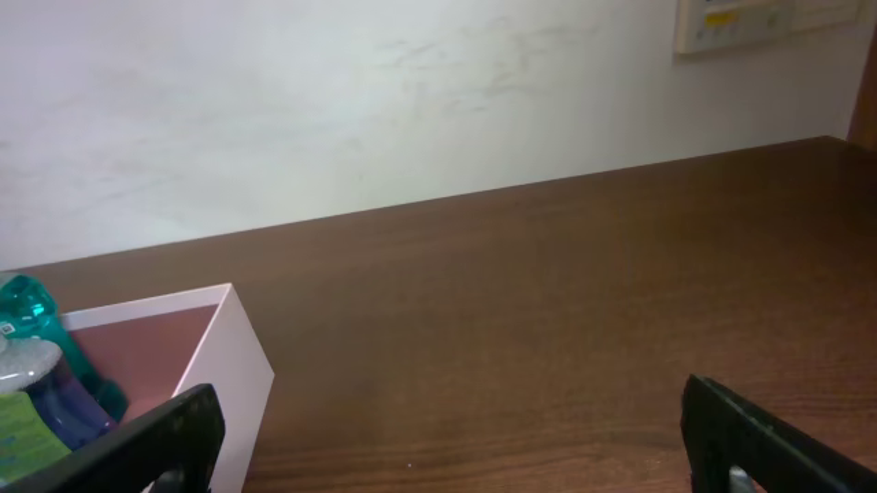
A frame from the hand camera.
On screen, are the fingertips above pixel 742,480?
Yes.
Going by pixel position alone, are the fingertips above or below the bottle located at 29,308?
In the picture, the fingertips are below the bottle located at 29,308.
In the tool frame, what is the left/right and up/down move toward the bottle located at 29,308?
Shift 26.7 cm to the left and 8.7 cm down.
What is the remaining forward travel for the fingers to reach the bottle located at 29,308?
17.1 cm in the pointing direction.
